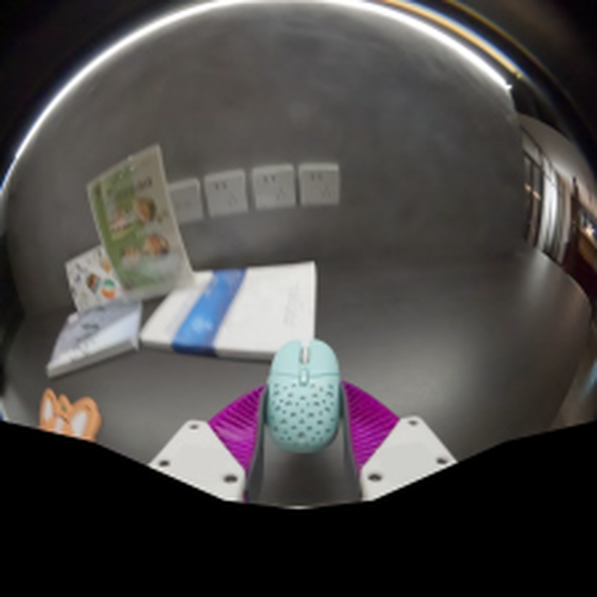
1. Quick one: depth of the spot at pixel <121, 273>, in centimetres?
Close to 42.2cm.
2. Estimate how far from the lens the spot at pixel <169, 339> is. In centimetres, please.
The depth is 32.8cm.
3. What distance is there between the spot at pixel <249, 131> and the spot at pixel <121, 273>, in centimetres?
~42.4cm
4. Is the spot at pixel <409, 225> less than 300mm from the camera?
no
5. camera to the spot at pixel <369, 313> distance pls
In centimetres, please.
40.0cm, roughly.
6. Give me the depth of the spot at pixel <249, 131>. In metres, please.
It's roughly 0.383m from the lens.
